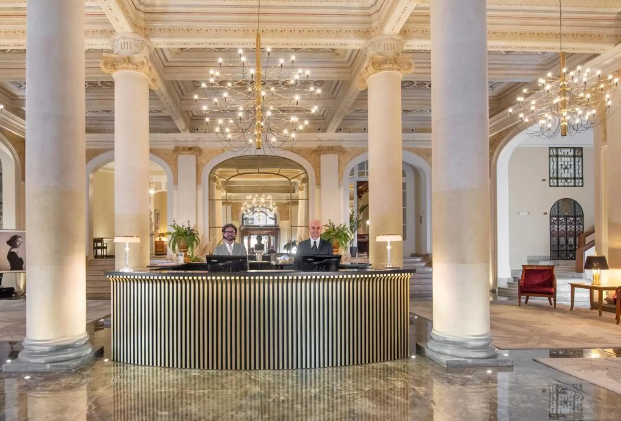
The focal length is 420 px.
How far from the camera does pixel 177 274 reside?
15.4 ft

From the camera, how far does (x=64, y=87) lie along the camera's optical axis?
15.5 ft

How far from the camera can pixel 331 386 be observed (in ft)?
13.6

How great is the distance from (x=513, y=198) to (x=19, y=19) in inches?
734

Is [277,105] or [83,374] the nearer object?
[83,374]

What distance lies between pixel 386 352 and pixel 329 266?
127 centimetres

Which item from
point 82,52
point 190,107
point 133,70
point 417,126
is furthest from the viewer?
point 417,126

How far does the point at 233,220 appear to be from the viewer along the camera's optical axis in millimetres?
20852

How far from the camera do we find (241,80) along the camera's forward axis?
706cm

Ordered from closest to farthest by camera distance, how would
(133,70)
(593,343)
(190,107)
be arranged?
(593,343) < (133,70) < (190,107)

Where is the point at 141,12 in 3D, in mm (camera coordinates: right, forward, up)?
(-3151, 7643, 3661)

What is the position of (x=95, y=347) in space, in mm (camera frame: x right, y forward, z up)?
(-3011, 5439, -1921)

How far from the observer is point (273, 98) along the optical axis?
449 inches

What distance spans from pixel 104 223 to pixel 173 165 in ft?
25.0

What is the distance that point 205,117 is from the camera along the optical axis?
564 inches

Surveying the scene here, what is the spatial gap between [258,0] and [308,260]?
204 inches

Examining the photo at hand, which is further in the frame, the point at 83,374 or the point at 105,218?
the point at 105,218

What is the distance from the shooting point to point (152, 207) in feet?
69.9

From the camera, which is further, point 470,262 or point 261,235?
point 261,235

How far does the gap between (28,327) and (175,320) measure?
5.52ft

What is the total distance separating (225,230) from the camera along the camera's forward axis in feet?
20.2

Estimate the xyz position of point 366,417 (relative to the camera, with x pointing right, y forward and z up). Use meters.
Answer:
(0.44, 3.37, -1.68)

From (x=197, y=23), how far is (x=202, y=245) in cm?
843
